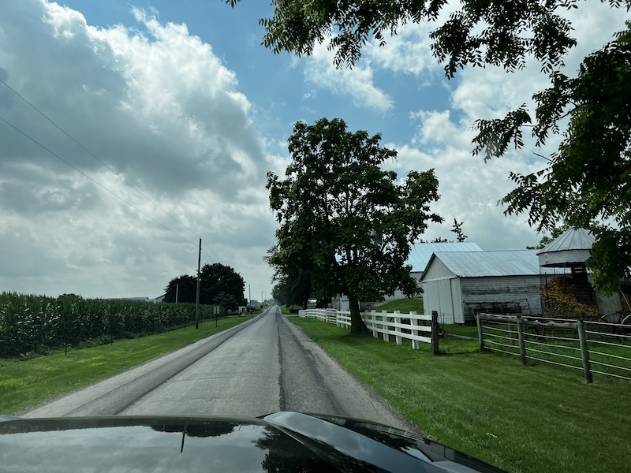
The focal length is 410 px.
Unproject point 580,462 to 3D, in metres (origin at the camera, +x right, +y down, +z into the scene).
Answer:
(2.65, 2.26, 4.06)

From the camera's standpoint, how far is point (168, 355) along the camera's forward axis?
15.1 meters

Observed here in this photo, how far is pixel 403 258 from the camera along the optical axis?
2077cm

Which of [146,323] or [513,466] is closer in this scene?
[513,466]

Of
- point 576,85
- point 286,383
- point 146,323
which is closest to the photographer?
point 576,85

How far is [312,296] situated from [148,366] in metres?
62.3

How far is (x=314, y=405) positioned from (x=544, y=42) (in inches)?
245

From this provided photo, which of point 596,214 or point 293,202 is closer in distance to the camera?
point 596,214

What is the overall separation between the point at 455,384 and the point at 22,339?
18.9 meters

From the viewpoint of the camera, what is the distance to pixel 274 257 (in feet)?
68.3

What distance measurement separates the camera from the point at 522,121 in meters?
5.31

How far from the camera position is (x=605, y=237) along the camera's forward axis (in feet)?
16.3

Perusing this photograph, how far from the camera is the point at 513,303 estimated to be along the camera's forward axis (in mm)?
25844

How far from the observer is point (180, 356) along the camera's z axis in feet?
46.2

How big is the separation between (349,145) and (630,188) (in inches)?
679

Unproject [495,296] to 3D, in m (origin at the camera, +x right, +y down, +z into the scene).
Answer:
(11.81, 3.96, 26.56)

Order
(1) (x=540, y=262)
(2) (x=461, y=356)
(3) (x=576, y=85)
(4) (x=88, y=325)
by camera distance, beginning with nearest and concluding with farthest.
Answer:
(3) (x=576, y=85)
(2) (x=461, y=356)
(1) (x=540, y=262)
(4) (x=88, y=325)

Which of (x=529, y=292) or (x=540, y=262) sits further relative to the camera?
(x=529, y=292)

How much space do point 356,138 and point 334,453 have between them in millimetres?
20513

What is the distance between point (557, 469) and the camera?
12.8 feet

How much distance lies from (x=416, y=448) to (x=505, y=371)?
8174 mm

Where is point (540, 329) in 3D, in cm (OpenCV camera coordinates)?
(883, 367, 1590)

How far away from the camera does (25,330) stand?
18172 mm
